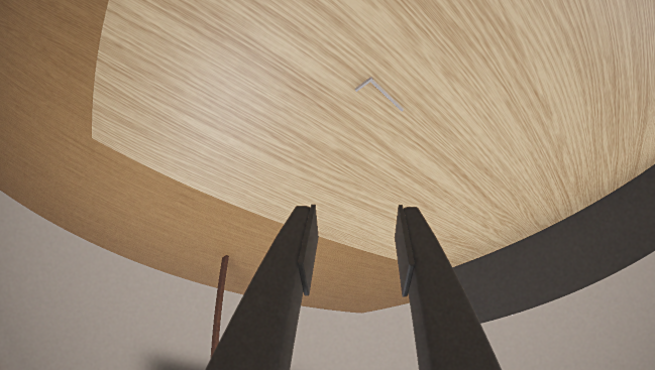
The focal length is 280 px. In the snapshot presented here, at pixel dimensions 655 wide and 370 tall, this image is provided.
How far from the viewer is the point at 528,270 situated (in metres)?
0.710

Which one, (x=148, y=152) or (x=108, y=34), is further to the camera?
(x=148, y=152)

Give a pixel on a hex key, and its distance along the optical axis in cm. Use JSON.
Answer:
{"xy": [381, 90], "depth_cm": 32.2}

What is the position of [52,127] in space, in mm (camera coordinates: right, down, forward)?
(-1862, -326, 1220)

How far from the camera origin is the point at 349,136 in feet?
1.305

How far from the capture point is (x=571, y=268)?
23.22 inches

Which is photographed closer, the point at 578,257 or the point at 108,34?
the point at 108,34

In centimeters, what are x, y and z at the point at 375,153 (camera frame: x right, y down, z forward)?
(7.5, -4.8, 42.8)

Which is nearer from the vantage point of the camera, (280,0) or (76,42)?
(280,0)

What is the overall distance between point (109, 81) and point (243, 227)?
6.397ft

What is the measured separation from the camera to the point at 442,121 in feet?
1.199

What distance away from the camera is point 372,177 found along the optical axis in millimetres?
481

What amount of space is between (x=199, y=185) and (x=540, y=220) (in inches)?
35.04

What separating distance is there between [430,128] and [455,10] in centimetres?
18.0

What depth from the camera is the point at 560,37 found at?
0.227 m

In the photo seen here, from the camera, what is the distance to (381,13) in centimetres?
24.4

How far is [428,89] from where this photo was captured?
0.321 m

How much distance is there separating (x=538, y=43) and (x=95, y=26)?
1.430 metres
